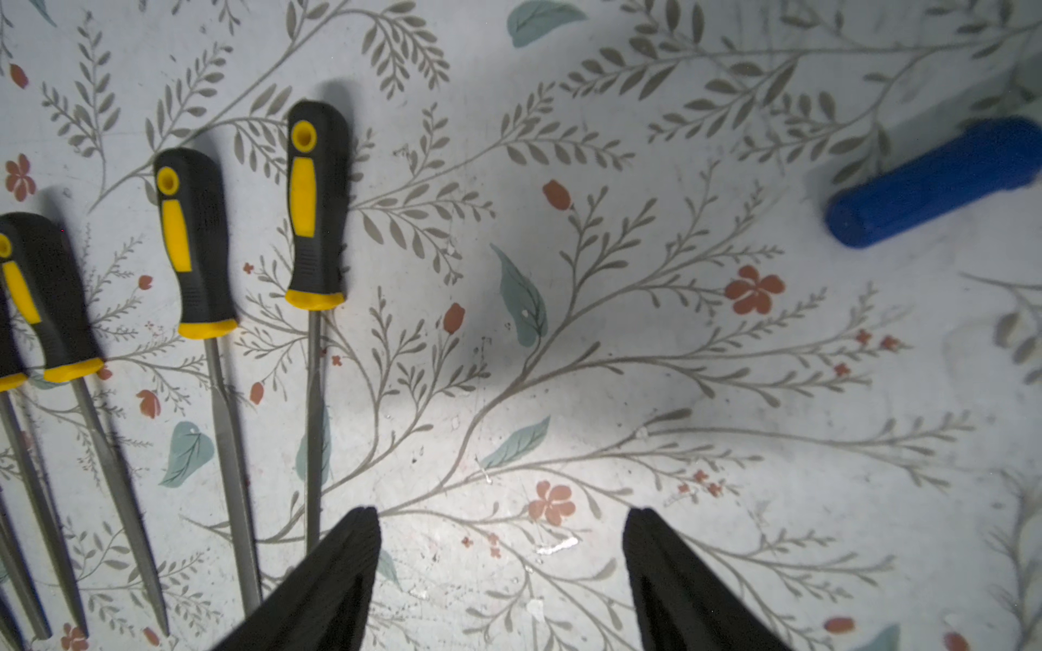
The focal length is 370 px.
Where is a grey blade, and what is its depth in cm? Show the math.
Pixel: (117, 480)
Opposite edges: (79, 378), (167, 616)
Size in the image = sqrt((167 - 79)^2 + (616 - 378)^2) = 254 px
Actual size ≈ 10.7 cm
Depth = focal length * actual size / size in the image = 370 * 10.7 / 254 = 15.6 cm
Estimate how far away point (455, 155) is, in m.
0.12
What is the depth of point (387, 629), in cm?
14.7
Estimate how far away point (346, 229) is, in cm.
13.3
